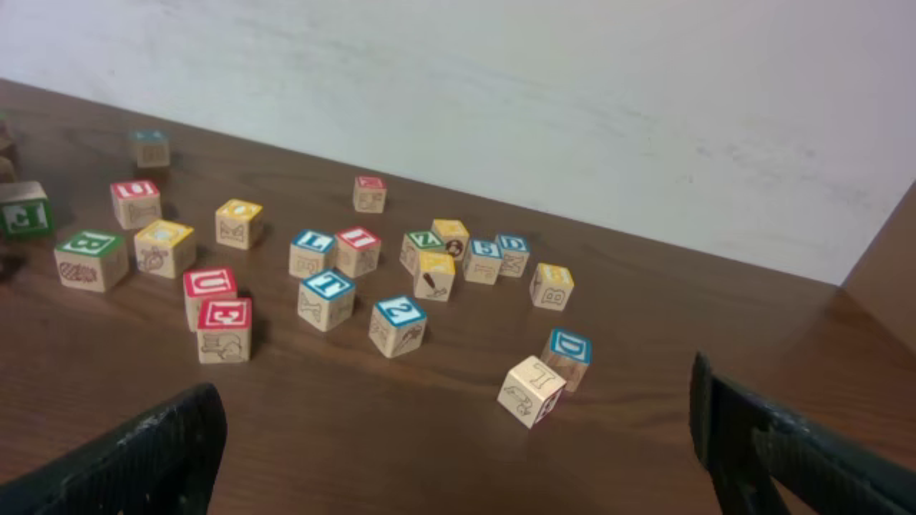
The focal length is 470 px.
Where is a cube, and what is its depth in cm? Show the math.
Location: (398, 316)
Opposite edges: (397, 296), (397, 355)
Span in pixels = 355 − 296 = 59 px
True span ≈ 4.3 cm
Depth = focal length × true span ÷ span in pixels = 470 × 4.3 ÷ 59 = 34.3 cm
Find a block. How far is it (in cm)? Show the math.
Location: (533, 386)
Opposite edges: (510, 413), (550, 368)
Span in pixels = √((550 − 510)² + (413 − 368)²) = 60 px
True span ≈ 4.1 cm
Depth = focal length × true span ÷ span in pixels = 470 × 4.1 ÷ 60 = 32.1 cm
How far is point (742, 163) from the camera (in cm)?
58.7
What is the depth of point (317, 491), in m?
0.246
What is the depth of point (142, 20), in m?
0.548
